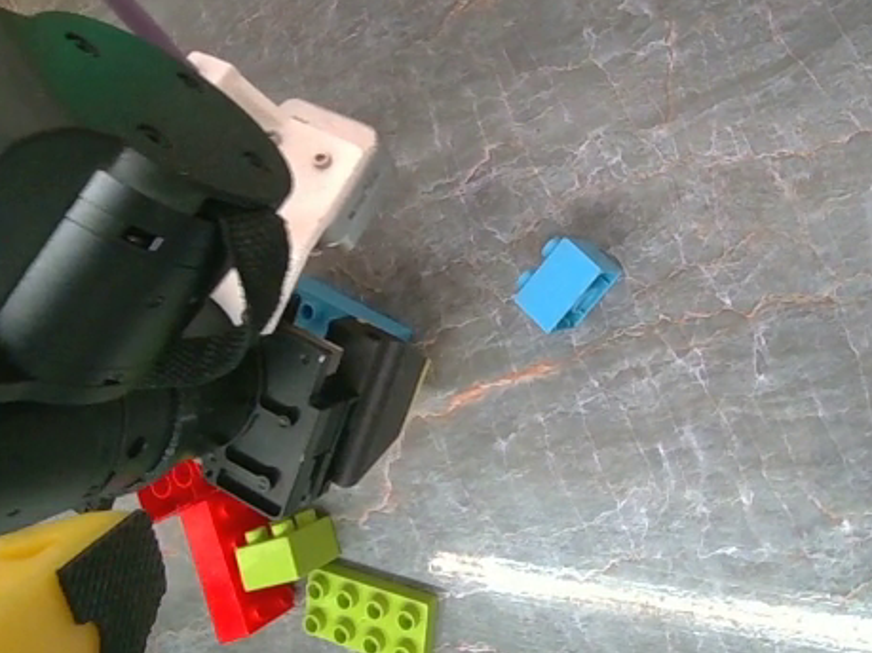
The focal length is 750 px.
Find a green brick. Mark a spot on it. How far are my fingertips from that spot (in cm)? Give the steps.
Where the fingertips would meet: pixel (521, 546), depth ≈ 9.3 cm
Green brick: pixel (379, 615), depth ≈ 32.6 cm
Ahead = object depth − fingertip depth = 32.6 − 9.3 = 23.3 cm
Right of the fingertips ≈ -6.2 cm
Down from the fingertips ≈ 11.9 cm
Straight-line distance = √(ahead² + right² + down²) = √(23.3² + (-6.2)² + 11.9²) = 26.9 cm
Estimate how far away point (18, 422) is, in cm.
15.8
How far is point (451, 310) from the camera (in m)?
0.33
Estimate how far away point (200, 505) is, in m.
0.34
